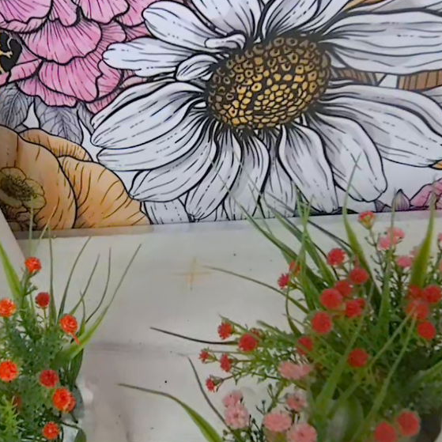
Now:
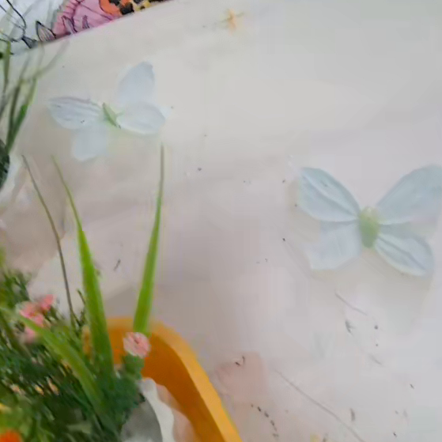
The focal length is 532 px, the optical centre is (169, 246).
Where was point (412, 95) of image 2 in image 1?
out of view
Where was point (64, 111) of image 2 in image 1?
hidden
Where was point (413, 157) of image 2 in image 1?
out of view
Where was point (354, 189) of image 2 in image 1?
out of view
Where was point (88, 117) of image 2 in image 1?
out of view
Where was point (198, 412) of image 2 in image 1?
out of view
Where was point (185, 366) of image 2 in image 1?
out of view
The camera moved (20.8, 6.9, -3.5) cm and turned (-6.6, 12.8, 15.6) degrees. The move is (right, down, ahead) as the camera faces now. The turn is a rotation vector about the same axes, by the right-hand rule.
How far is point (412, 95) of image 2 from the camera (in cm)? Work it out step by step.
In image 1: out of view, so can't triangulate
Depth: about 42.1 cm
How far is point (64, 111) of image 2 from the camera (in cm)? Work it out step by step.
In image 1: hidden, so can't triangulate
Depth: about 49.0 cm
